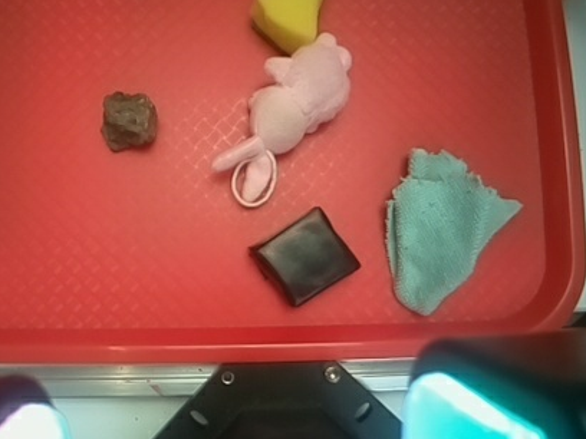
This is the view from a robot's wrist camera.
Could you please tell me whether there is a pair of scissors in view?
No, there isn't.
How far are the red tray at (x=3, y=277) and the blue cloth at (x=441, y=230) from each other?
26 cm
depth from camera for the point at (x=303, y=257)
26 cm
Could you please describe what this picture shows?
Several small items, including a soft pink toy, a piece of fabric, a brown rock-like lump, a dark rectangular object and a partly visible yellow object, are spread out on a tray in front of a robot gripper.
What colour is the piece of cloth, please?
Light teal.
